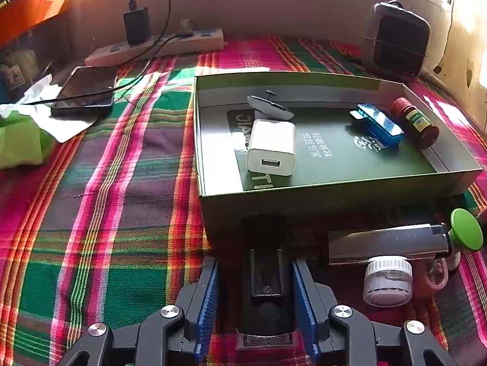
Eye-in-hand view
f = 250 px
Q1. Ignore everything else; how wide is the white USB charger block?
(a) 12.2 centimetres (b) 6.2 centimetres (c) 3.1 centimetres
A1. (c)

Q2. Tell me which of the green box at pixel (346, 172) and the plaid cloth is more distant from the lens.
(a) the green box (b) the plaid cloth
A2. (a)

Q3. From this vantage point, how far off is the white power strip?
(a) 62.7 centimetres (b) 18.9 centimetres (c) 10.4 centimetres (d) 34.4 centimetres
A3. (d)

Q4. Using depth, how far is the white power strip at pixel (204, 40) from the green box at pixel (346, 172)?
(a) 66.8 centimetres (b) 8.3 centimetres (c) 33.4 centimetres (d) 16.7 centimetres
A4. (c)

